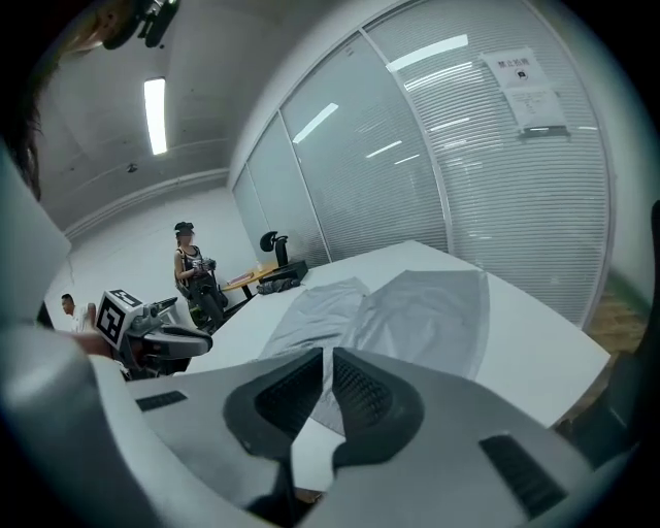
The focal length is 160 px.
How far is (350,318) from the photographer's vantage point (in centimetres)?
38.7

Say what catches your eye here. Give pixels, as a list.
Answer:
- person (197, 273)

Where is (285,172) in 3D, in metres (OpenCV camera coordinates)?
(-0.475, -1.010, 1.481)

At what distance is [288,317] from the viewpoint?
1.642 feet

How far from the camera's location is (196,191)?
2.220 m

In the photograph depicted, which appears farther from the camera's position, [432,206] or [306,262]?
[306,262]

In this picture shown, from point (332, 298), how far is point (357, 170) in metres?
0.958

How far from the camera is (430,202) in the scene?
801 mm

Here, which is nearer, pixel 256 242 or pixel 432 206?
pixel 432 206

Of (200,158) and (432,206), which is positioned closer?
(432,206)

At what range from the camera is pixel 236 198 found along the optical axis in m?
2.556

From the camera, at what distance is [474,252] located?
720mm

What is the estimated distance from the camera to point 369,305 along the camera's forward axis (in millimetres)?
406

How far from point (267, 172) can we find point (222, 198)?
5.219 feet

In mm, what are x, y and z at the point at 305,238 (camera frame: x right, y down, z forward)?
(-268, -319, 1711)

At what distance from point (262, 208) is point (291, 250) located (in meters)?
0.781

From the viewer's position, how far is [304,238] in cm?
172.6

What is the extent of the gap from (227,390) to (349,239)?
1337 millimetres
